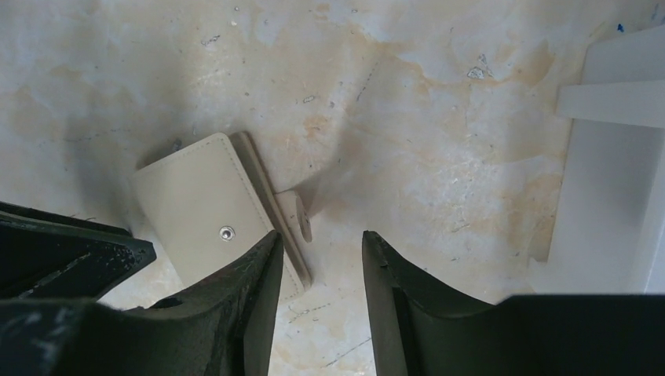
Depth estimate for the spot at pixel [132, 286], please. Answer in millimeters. 236 mm.
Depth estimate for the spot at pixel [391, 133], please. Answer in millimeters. 182 mm.
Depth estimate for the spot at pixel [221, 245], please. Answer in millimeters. 195 mm.
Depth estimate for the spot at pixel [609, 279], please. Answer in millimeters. 125 mm.
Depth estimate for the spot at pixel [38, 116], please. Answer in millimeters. 213 mm.
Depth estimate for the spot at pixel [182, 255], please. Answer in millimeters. 204 mm.
